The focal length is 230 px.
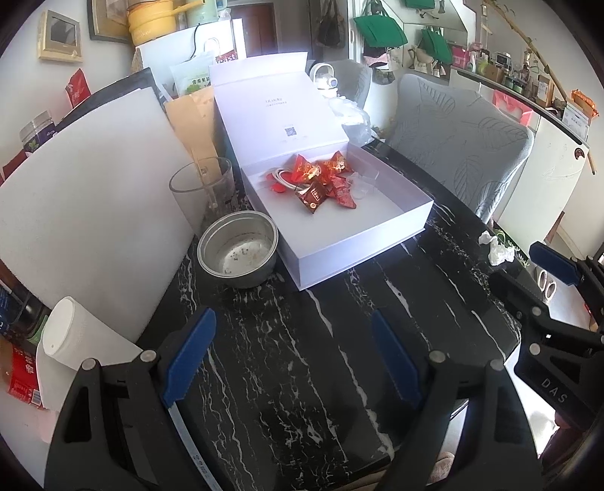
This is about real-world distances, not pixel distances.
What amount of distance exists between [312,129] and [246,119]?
5.04 inches

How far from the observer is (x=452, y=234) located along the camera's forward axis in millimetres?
317

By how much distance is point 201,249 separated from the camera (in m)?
0.259

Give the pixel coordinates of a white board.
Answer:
[87,212]

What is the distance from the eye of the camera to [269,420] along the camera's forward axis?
17.5 cm

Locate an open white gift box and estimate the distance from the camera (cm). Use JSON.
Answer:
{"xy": [362, 246], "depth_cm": 27.2}

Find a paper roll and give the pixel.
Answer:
[72, 332]

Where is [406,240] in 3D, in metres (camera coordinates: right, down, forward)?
(0.168, -0.004, 0.317)

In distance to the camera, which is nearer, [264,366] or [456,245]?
[264,366]

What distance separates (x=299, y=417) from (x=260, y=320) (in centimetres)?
11.7

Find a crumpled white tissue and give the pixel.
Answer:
[498, 247]

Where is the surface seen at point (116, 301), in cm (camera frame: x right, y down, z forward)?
(-20.0, 6.6, 19.9)

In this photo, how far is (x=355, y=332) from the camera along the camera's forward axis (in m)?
0.233

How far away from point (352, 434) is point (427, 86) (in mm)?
793

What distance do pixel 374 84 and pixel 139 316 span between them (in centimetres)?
241.4

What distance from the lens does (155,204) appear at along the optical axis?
271 millimetres

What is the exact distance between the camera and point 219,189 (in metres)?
0.260

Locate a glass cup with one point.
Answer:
(202, 185)

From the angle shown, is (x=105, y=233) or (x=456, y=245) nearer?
(x=105, y=233)

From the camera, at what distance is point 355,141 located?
48.1cm

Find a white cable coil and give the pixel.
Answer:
(280,179)

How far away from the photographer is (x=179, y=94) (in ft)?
1.783

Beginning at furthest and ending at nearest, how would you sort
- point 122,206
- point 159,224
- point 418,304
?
point 159,224 > point 418,304 > point 122,206
